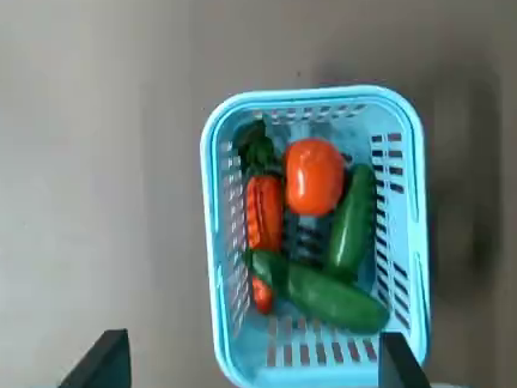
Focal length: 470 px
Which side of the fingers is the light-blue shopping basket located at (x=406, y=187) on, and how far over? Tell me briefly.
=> Roughly 12.3 cm to the right.
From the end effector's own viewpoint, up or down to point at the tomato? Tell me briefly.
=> Up.
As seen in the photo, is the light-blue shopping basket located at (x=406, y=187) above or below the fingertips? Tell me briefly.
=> The light-blue shopping basket located at (x=406, y=187) appears above the fingertips in the photo.
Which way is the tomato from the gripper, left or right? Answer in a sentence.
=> It's right for the tomato.
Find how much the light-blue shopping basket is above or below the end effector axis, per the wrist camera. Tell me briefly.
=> Roughly 1.2 cm up.
